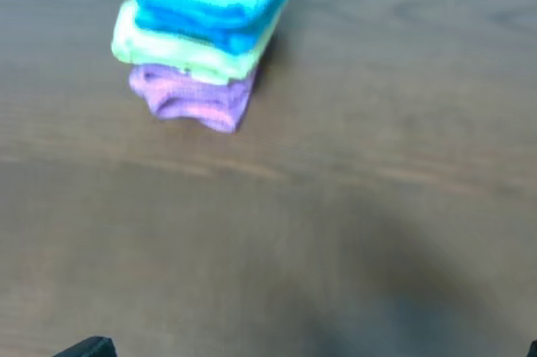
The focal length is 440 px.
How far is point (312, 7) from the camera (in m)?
0.485
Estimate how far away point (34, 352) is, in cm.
26.6
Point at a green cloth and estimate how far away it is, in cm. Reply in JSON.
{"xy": [143, 46], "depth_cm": 34.9}
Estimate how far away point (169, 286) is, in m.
0.293
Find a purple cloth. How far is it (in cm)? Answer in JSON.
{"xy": [180, 97], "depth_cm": 36.8}
